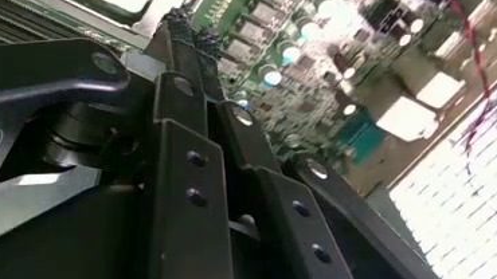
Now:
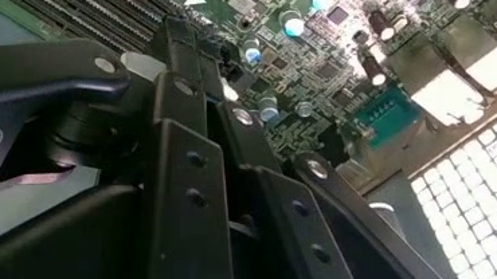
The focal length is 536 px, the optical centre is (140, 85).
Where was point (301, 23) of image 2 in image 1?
[278, 73]
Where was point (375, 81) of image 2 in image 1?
[346, 111]
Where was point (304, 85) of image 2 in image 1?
[289, 121]
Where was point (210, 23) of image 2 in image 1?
hidden
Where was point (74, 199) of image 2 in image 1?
on the gripper
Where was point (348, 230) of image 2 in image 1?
on the gripper
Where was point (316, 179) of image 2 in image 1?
on the gripper
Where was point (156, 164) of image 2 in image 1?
on the gripper
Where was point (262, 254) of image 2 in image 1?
on the gripper
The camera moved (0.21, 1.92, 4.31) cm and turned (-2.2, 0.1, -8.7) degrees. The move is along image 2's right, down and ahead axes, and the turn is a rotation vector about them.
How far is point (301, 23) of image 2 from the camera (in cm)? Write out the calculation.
Same point in image 1: (278, 73)
Lens distortion: small
Without the rotation = (278, 73) rotated by (2.2, -0.1, 8.7) degrees = (279, 73)
Parallax in y = 73 - 23 = 50 px
Pixels from centre = 73 - 85 = -12 px
Depth = (focal length * move down - pixels from centre * move ahead) / parallax = (536 * 1.92 - (-12) * 4.31) / 50 = (1029.12 - (-51.72)) / 50 = 1080.84 / 50 = 21.6 cm
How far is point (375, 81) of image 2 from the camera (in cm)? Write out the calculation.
Same point in image 1: (346, 111)
Lens distortion: small
Without the rotation = (346, 111) rotated by (2.2, -0.1, 8.7) degrees = (340, 121)
Parallax in y = 121 - 81 = 40 px
Pixels from centre = 121 - 85 = 36 px
Depth = (focal length * move down - pixels from centre * move ahead) / parallax = (536 * 1.92 - 36 * 4.31) / 40 = (1029.12 - 155.16) / 40 = 873.96 / 40 = 21.8 cm
